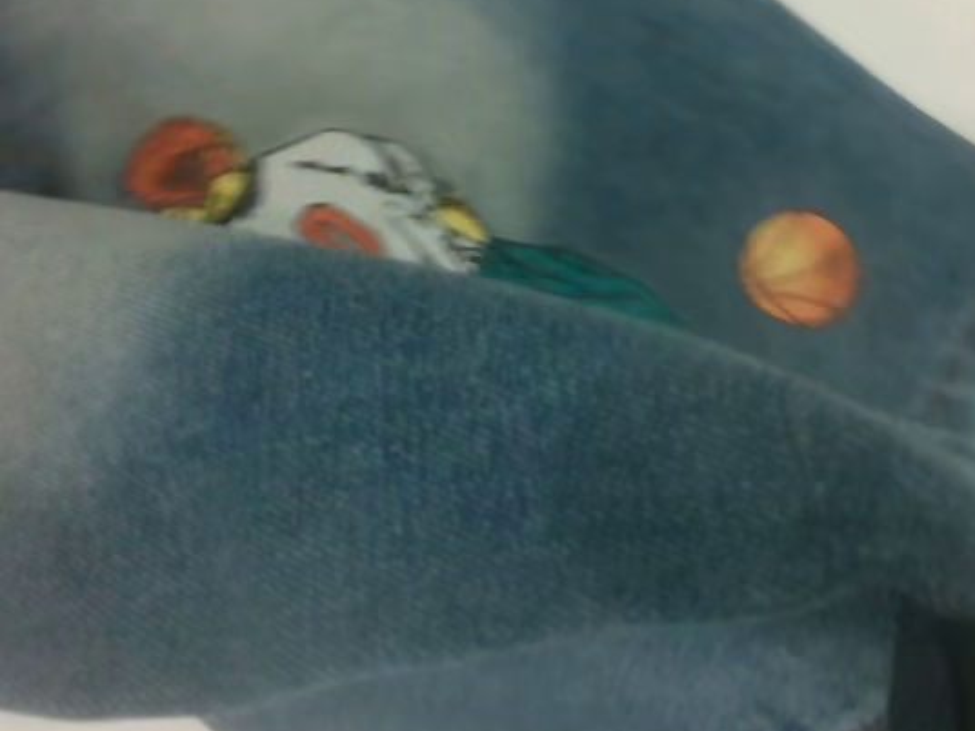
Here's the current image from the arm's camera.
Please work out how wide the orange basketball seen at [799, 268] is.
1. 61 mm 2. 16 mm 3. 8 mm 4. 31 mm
4
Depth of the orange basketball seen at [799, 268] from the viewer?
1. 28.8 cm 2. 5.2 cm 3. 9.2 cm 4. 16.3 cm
1
